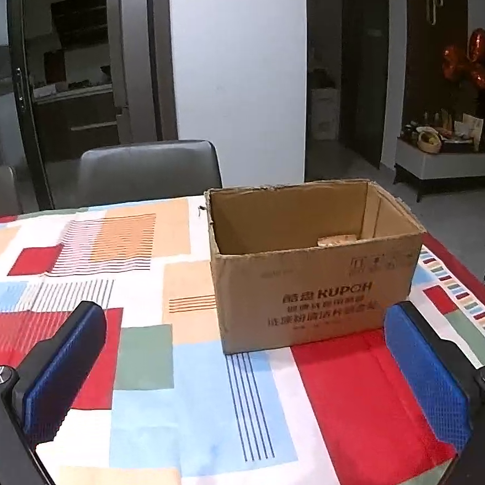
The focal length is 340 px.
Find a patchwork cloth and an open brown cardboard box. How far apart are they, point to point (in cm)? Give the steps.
Patchwork cloth: at (117, 362), depth ~ 36.1 cm
Open brown cardboard box: at (315, 291), depth ~ 34.1 cm
Gap in the image plane ~ 24.9 cm
Depth gap = 36.1 - 34.1 = 2.0 cm
Distance = sqrt(gap in the image plane**2 + depth gap**2) = sqrt(24.9**2 + 2.0**2) = 25.0 cm
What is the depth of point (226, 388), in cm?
33.4
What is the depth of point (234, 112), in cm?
145.3
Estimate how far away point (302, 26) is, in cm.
132.3
